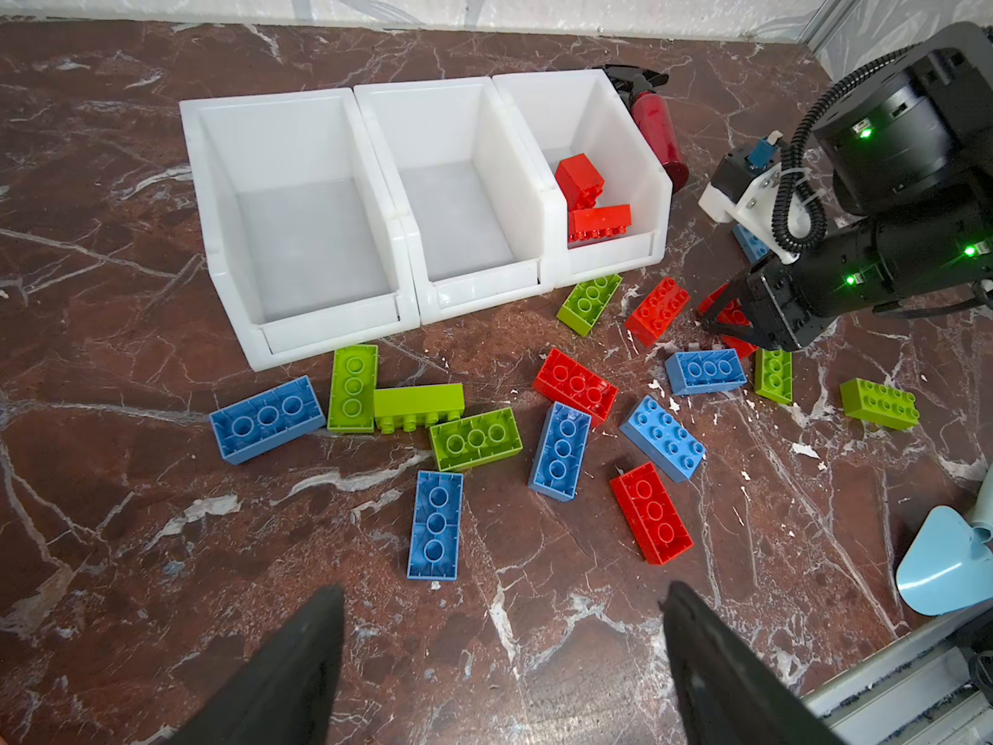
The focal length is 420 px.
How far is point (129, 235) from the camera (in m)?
0.333
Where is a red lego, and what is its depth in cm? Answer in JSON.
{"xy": [661, 534], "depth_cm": 31.9}
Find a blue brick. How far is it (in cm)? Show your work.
Location: (280, 415)
Edge pixels: (256, 395), (277, 445)
Size in the image = √((277 − 256)² + (445 − 395)²) = 54 px
Real size ≈ 3.8 cm
Depth = focal length × real size ÷ size in the image = 420 × 3.8 ÷ 54 = 29.6 cm
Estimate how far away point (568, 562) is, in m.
0.311
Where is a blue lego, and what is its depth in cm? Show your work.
Location: (437, 487)
Edge pixels: (412, 524), (459, 528)
Size in the image = √((459 − 412)² + (528 − 524)²) = 47 px
Real size ≈ 3.2 cm
Depth = focal length × real size ÷ size in the image = 420 × 3.2 ÷ 47 = 28.6 cm
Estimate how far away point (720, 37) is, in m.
0.668
